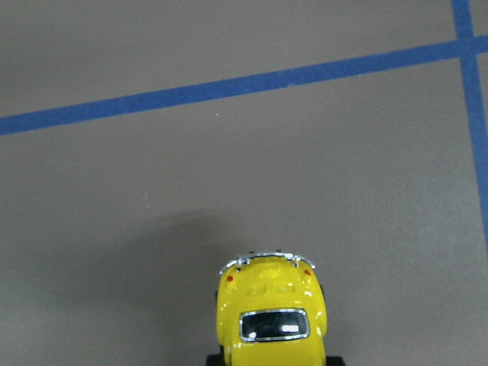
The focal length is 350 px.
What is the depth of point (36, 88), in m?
0.199
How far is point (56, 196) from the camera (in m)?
0.201
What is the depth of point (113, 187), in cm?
20.1
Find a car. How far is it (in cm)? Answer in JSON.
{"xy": [271, 313], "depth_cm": 12.5}
